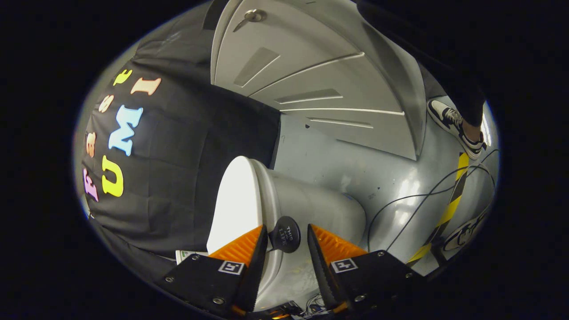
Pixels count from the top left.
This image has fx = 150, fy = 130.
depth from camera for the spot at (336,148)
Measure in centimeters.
63.1
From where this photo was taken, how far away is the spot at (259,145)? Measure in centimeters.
110.6
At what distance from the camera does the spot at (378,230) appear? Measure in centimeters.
38.6
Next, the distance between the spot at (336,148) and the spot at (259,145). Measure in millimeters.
657
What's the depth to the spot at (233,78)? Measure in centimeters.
25.3
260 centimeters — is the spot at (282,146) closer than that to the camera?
yes
